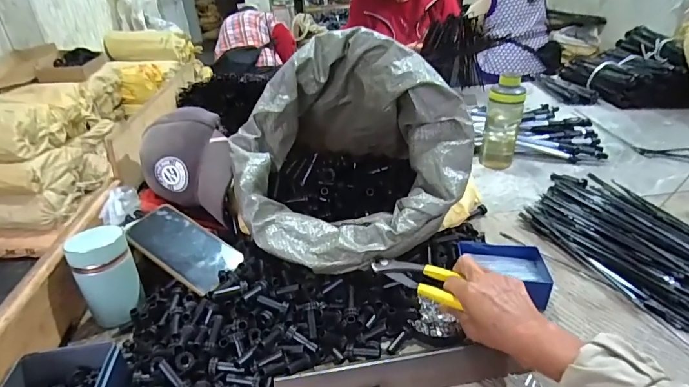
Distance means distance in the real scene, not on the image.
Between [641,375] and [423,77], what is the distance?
39.2 cm

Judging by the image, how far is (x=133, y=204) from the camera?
0.637m

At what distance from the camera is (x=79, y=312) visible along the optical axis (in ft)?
1.737

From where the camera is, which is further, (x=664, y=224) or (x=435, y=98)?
(x=664, y=224)

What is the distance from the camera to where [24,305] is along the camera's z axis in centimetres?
42.8

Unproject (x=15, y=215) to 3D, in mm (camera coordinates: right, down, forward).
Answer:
(-1654, 109, 2028)

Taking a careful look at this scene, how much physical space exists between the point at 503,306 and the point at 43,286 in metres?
0.507

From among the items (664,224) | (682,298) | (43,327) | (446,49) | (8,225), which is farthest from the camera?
(8,225)

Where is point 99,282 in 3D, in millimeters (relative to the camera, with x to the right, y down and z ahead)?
(-301, 110, 496)

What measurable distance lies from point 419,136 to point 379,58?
0.399 feet

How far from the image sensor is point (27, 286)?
0.443m

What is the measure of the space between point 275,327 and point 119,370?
162mm

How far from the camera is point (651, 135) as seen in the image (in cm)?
105.4

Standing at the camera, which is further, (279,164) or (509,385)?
(279,164)

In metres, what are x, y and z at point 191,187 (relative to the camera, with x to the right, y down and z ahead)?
(-0.239, -0.010, 0.630)

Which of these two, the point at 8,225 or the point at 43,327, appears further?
the point at 8,225

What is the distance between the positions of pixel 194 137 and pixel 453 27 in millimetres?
1041

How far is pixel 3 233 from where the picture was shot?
2.063 meters

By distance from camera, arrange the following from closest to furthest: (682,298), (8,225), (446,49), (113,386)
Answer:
1. (113,386)
2. (682,298)
3. (446,49)
4. (8,225)

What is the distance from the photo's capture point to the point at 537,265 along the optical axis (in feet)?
1.774

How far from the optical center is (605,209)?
0.655 metres

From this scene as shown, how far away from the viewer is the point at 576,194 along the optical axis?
705 mm

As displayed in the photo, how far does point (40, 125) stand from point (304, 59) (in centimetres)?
214.1
